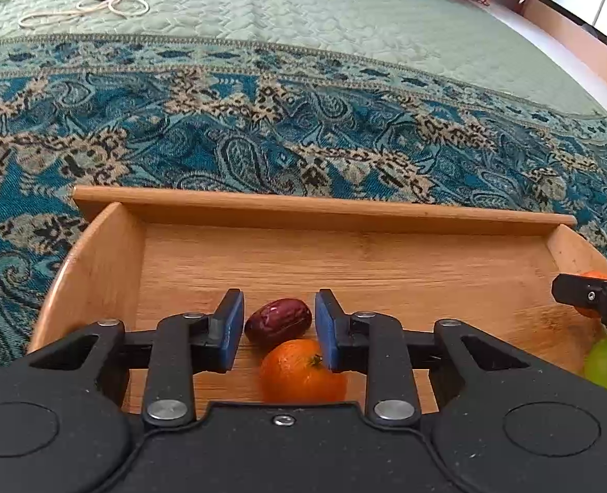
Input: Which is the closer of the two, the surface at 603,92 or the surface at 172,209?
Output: surface at 172,209
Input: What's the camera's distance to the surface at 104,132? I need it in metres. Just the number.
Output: 0.247
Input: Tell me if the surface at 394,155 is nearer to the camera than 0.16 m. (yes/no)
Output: No
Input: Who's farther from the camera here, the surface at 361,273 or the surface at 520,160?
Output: surface at 520,160
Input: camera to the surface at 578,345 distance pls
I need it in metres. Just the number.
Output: 0.216
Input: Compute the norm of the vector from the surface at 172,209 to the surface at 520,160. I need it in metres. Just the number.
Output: 0.352
